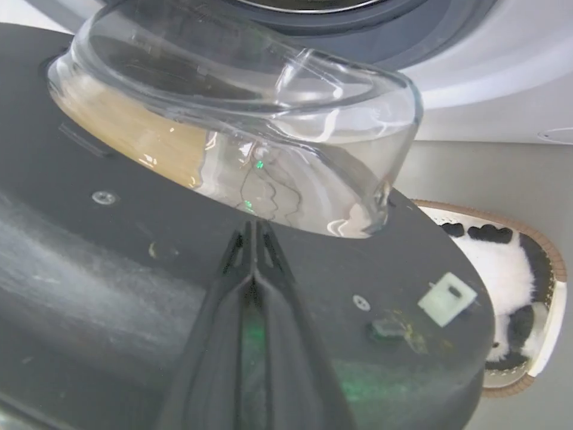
**Question:** What's the distance to the spot at pixel [431, 123] from the camera position in meters? Digits only.
**Answer:** 0.456

**Question:** What's the distance to the spot at pixel [557, 226] from the camera position in meters? Digits only.
**Answer:** 0.472

**Question:** What's the distance to the spot at pixel [513, 208] from the camera position in meters? Digits only.
**Answer:** 0.510

**Question:** What's the distance to the spot at pixel [439, 106] from the camera position in meters? Digits only.
**Answer:** 0.377

